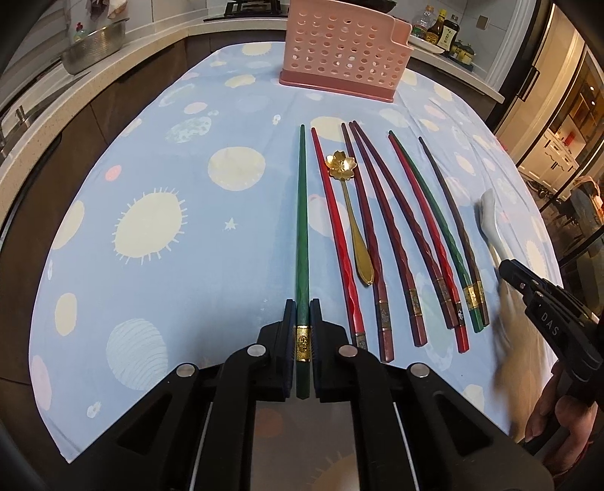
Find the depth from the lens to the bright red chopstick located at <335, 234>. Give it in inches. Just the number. 6.4
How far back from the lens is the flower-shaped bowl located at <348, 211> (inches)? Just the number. 6.9
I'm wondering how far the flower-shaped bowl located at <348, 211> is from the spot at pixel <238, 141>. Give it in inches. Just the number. 4.9
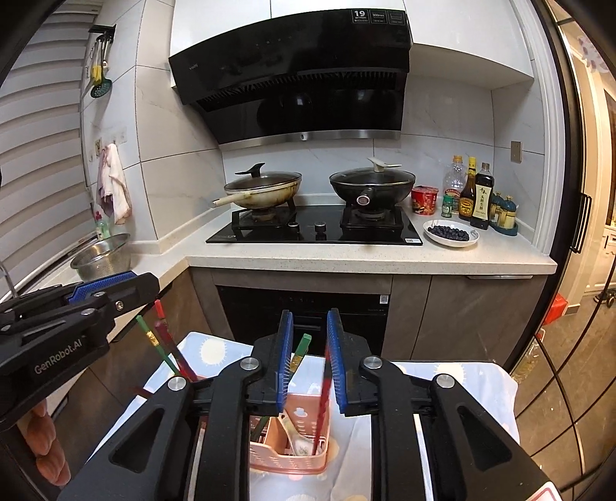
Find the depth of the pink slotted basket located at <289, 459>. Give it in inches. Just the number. 7.4
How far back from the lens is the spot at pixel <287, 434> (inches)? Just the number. 9.0
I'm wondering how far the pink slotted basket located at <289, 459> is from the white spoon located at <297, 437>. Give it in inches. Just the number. 2.2
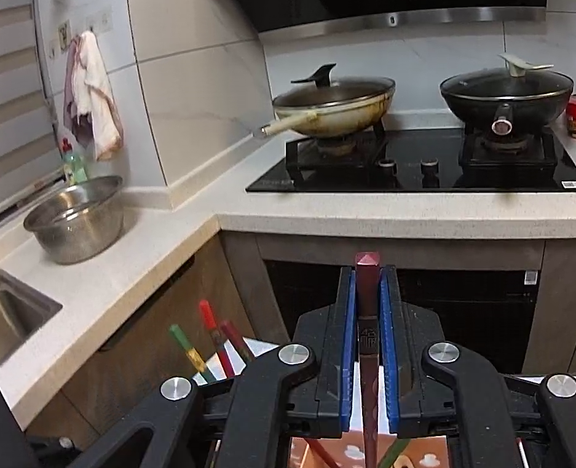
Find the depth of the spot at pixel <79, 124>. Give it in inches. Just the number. 33.9
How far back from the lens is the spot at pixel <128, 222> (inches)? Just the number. 35.3
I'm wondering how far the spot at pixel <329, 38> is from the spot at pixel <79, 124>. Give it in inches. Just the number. 31.3
